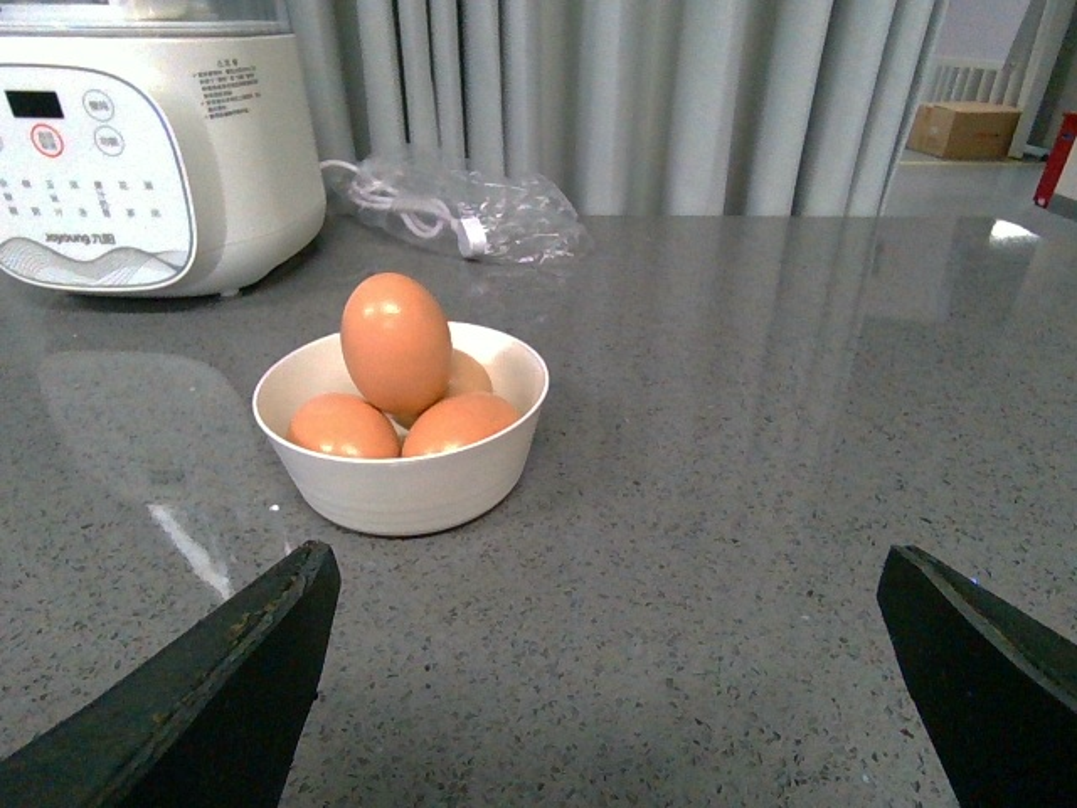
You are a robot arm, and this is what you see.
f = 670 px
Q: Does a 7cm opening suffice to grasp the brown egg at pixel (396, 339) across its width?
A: Yes.
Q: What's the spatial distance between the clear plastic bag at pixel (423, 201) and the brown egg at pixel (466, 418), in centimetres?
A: 39.0cm.
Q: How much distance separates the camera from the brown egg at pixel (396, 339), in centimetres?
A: 25.2cm.
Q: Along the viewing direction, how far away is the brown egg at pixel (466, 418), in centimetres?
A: 25.8cm.
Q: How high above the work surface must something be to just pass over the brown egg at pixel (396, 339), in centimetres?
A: 8.5cm.
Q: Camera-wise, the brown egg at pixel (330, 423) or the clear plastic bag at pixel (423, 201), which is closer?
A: The brown egg.
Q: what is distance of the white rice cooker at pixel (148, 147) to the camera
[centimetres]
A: 38.7cm.
